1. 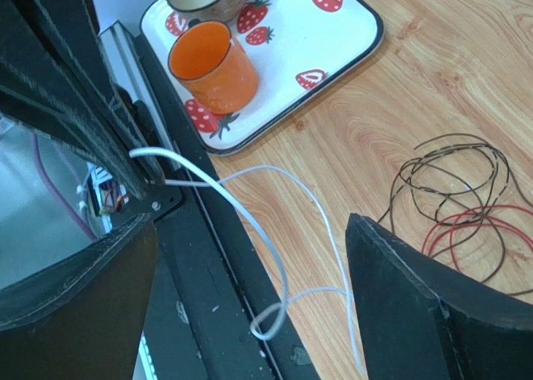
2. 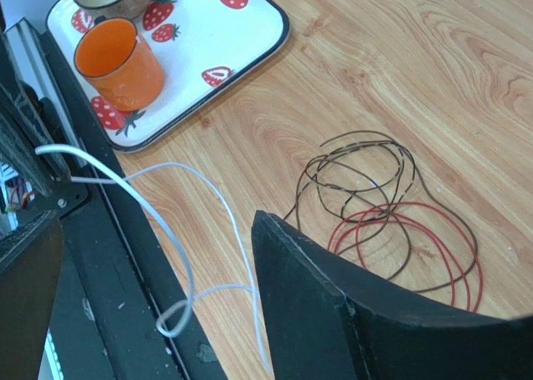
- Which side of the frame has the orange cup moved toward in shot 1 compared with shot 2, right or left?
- Right.
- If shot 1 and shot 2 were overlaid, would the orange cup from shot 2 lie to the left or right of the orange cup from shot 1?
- Left.
